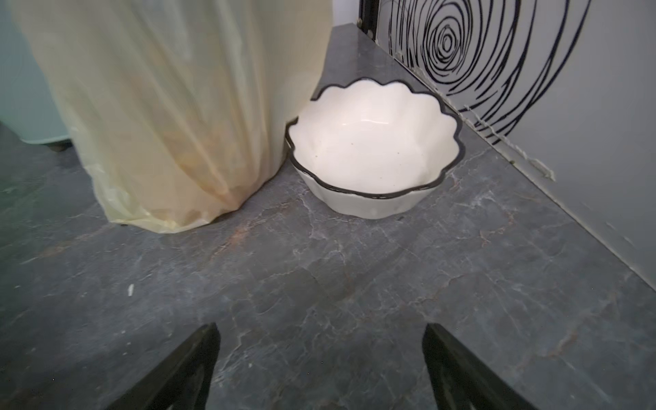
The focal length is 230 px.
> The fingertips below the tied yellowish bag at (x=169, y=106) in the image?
Yes.
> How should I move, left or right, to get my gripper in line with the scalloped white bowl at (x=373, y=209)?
Right.
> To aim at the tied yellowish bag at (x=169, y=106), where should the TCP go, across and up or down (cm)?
Left by 7.5 cm, then up by 7.8 cm.
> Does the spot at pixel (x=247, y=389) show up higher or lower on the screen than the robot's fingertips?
Lower.
